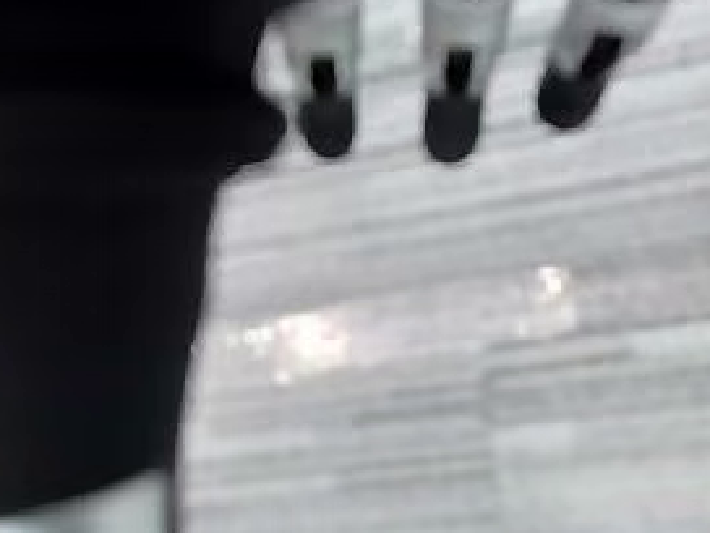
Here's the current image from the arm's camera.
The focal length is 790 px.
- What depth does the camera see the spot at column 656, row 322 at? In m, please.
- 0.549 metres
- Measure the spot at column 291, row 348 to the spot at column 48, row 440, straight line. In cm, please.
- 53.5 centimetres
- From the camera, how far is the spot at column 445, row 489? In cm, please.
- 54.5 centimetres
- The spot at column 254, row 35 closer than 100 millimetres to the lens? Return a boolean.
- True
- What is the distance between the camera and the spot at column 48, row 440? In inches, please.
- 2.8 inches
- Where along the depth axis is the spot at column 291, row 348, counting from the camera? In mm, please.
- 602 millimetres
